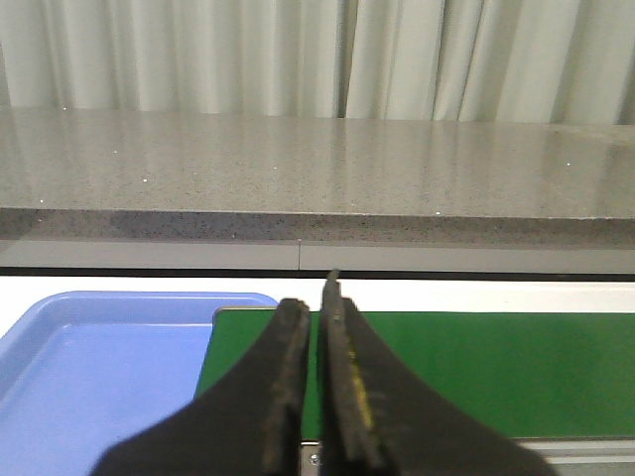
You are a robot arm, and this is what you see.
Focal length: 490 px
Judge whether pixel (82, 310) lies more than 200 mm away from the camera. Yep.
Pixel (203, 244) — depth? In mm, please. The depth is 623 mm.
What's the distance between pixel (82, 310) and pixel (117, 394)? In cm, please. They're about 13.1 cm apart.
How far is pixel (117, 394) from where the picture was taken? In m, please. Estimated at 0.438 m.
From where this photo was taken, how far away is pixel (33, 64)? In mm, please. 1100 mm from the camera.
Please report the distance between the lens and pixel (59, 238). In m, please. 0.611 m or so.
